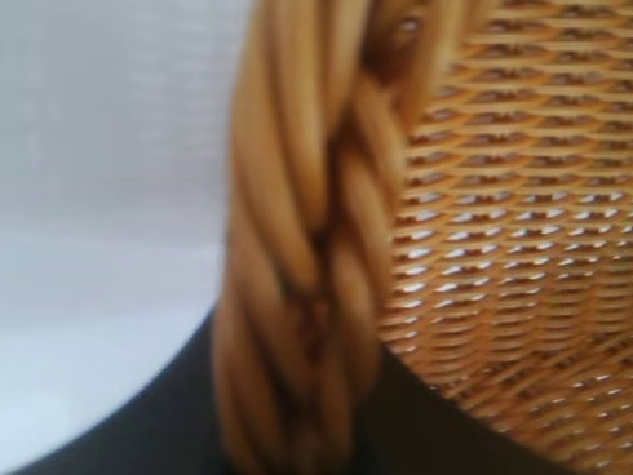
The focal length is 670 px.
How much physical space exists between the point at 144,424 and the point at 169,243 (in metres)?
0.147

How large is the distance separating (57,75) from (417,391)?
143mm

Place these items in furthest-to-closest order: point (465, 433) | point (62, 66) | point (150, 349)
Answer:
1. point (150, 349)
2. point (62, 66)
3. point (465, 433)

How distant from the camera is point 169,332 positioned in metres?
0.234

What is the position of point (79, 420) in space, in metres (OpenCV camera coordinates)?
(-0.083, 0.064, 0.238)

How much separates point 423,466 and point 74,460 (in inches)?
1.30

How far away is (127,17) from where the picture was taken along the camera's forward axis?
0.180 metres

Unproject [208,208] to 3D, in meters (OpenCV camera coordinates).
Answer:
(-0.035, -0.009, 0.216)

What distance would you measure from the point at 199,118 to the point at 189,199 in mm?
27

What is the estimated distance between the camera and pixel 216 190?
0.702 ft

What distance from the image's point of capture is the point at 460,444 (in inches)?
2.75

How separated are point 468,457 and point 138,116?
155 mm

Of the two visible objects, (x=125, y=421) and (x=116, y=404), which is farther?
(x=116, y=404)

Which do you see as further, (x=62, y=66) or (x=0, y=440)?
(x=0, y=440)

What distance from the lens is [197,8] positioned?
0.185 metres

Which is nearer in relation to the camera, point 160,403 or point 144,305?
point 160,403

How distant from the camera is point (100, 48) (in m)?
0.181

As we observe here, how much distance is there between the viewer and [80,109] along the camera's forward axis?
0.187 metres

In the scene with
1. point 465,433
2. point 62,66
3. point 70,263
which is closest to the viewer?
point 465,433

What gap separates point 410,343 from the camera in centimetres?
19.3

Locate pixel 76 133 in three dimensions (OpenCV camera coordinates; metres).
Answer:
(-0.069, -0.030, 0.190)

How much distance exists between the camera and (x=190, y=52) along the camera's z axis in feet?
0.623
